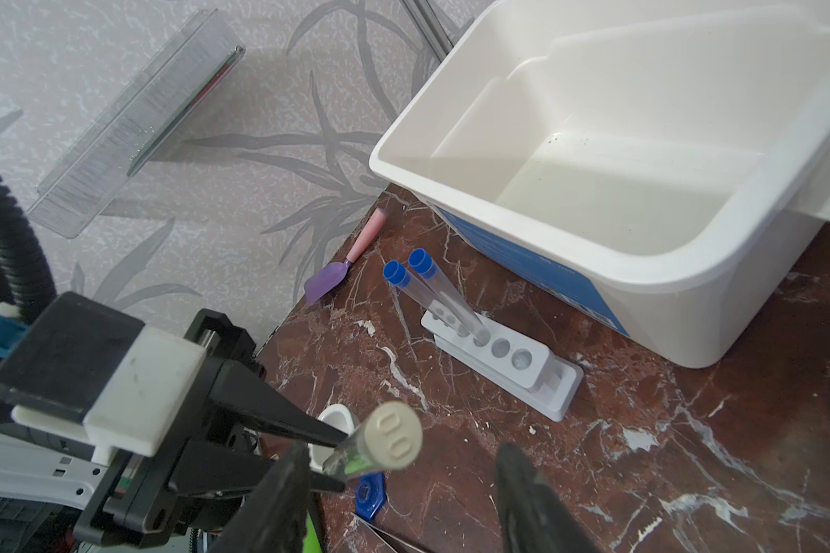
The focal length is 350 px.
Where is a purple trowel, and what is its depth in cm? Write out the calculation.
Position in the image: (331, 275)
Edges: (306, 299), (387, 215)
Apparent span = sqrt((387 - 306)^2 + (299 - 215)^2) = 117 px
Physical span: about 19.9 cm
Distance = focal length * physical span / apparent span = 350 * 19.9 / 117 = 59.5 cm
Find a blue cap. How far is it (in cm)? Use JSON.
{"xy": [422, 264], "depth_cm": 25.5}
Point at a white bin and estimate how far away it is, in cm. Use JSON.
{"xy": [667, 109], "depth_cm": 33.3}
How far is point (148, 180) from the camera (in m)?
0.598
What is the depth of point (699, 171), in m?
0.325
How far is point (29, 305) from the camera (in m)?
0.116
